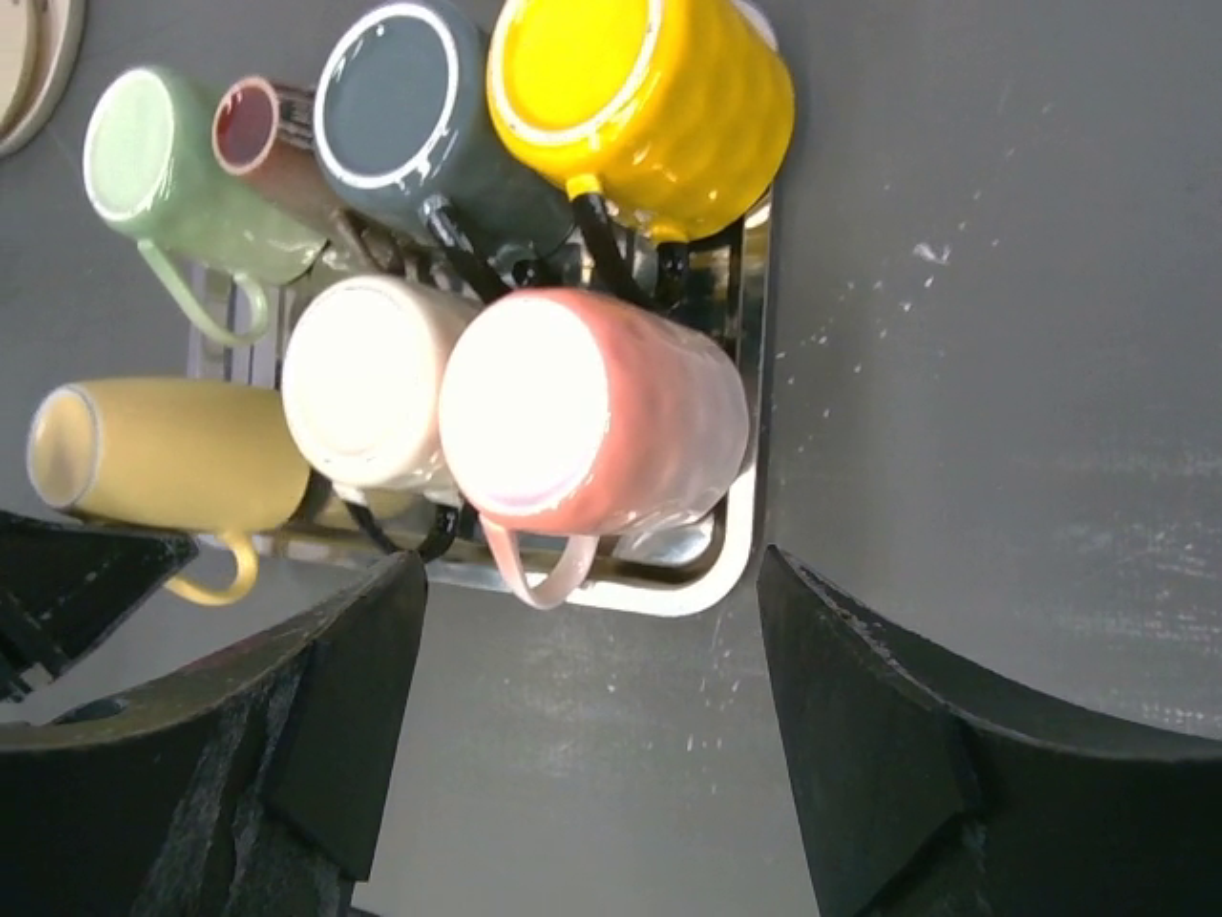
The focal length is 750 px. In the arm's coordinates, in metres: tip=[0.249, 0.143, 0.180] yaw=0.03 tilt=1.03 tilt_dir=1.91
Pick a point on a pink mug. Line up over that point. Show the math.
Pink mug: at (596, 419)
Going straight down, the gripper lands at: (787, 547)
Offset right in the image ≈ -0.034 m
Offset up in the image ≈ 0.041 m
Image right, in the arm's axes = (cos(yaw), sin(yaw)) = (cos(0.03), sin(0.03)) = (1.000, 0.030)
Image up, in the arm's axes = (-sin(yaw), cos(yaw)) = (-0.030, 1.000)
Move = offset right × image right + offset up × image up = -0.034 × (1.000, 0.030) + 0.041 × (-0.030, 1.000) = (-0.035, 0.040) m
New position = tip + move = (0.249, 0.143) + (-0.035, 0.040) = (0.214, 0.183) m
Length of the move = √((-0.035)² + 0.040²) = 0.053 m
Lined up to begin with (within 0.02 m)? 0.053 ≥ 0.02, so no
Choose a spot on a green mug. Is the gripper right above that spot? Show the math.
Green mug: at (159, 190)
Going straight down, the gripper lands at: (787, 547)
Offset right in the image ≈ -0.260 m
Offset up in the image ≈ 0.160 m
Image right, in the arm's axes = (cos(yaw), sin(yaw)) = (cos(0.03), sin(0.03)) = (1.000, 0.030)
Image up, in the arm's axes = (-sin(yaw), cos(yaw)) = (-0.030, 1.000)
Move = offset right × image right + offset up × image up = -0.260 × (1.000, 0.030) + 0.160 × (-0.030, 1.000) = (-0.265, 0.152) m
New position = tip + move = (0.249, 0.143) + (-0.265, 0.152) = (-0.016, 0.295) m
Length of the move = √((-0.265)² + 0.152²) = 0.305 m
Lined up (within 0.02 m)? 0.305 ≥ 0.02, so no
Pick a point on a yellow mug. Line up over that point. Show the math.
Yellow mug: at (163, 453)
Going straight down, the gripper lands at: (787, 547)
Offset right in the image ≈ -0.254 m
Offset up in the image ≈ 0.039 m
Image right, in the arm's axes = (cos(yaw), sin(yaw)) = (cos(0.03), sin(0.03)) = (1.000, 0.030)
Image up, in the arm's axes = (-sin(yaw), cos(yaw)) = (-0.030, 1.000)
Move = offset right × image right + offset up × image up = -0.254 × (1.000, 0.030) + 0.039 × (-0.030, 1.000) = (-0.255, 0.031) m
New position = tip + move = (0.249, 0.143) + (-0.255, 0.031) = (-0.006, 0.174) m
Length of the move = √((-0.255)² + 0.031²) = 0.257 m
Lined up to begin with (within 0.02 m)? 0.257 ≥ 0.02, so no
